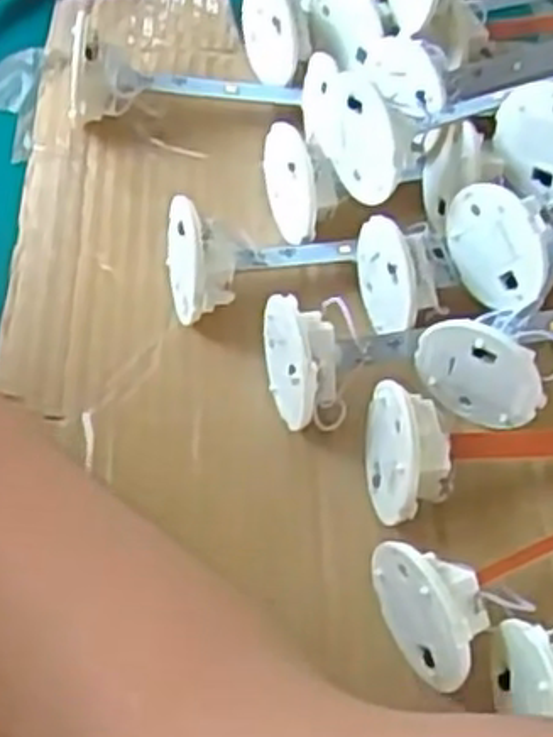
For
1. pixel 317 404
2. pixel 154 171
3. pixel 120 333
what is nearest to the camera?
pixel 317 404

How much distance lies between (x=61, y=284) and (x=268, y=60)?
0.120 meters

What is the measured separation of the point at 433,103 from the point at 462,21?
0.048m

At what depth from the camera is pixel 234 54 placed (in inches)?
16.03

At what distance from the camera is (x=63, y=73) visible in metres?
0.403

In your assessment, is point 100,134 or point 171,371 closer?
point 171,371

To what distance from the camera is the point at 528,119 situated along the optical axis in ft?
1.059

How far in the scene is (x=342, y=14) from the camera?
0.380m

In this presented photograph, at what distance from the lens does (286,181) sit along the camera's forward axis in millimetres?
350

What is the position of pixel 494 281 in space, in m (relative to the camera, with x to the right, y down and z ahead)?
(0.066, -0.026, 0.311)

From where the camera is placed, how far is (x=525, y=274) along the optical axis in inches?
11.86

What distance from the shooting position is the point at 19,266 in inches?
13.80

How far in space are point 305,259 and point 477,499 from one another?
0.096 m

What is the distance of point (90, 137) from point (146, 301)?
0.257 ft

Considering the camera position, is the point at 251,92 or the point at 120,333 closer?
the point at 120,333

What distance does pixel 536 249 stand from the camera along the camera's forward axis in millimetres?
295

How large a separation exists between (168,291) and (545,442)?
0.432 ft

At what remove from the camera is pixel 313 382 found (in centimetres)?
29.2

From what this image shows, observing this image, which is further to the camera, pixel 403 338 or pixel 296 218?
pixel 296 218

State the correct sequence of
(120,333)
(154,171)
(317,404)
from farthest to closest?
(154,171)
(120,333)
(317,404)

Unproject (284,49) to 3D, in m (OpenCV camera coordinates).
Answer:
(0.003, -0.116, 0.382)

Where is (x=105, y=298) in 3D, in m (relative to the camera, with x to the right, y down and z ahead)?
(-0.057, -0.023, 0.345)

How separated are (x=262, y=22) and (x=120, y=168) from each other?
0.242 feet
